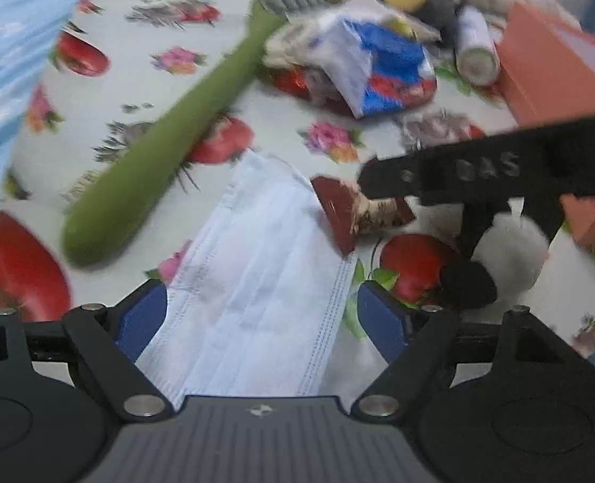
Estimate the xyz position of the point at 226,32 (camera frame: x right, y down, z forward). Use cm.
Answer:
(-8.0, -24.3, 41.4)

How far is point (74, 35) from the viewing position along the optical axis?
0.317 m

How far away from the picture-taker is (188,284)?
21.5cm

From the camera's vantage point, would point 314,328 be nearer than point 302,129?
Yes

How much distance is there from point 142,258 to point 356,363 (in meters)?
0.134

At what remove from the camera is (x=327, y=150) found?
312 mm

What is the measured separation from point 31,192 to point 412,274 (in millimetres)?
236

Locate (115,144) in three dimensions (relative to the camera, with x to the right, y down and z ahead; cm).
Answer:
(-13.6, -7.1, 27.0)

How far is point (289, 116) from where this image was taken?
332mm

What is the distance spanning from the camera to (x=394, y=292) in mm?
237

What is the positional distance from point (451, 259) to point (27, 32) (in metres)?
0.508

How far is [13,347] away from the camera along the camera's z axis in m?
0.067

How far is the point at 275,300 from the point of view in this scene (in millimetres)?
220

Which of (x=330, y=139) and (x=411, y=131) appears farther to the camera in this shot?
(x=411, y=131)

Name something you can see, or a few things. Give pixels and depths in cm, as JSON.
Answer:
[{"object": "fruit-print bed sheet", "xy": [168, 36], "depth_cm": 38.7}, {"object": "snack", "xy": [344, 212], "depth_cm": 24.0}, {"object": "pale blue face mask", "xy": [264, 265], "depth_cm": 23.3}, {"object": "small panda toy", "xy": [509, 249], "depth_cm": 21.7}]

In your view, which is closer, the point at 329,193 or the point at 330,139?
the point at 329,193

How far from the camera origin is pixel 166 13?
0.424 m

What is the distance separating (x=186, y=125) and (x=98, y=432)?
0.250 m
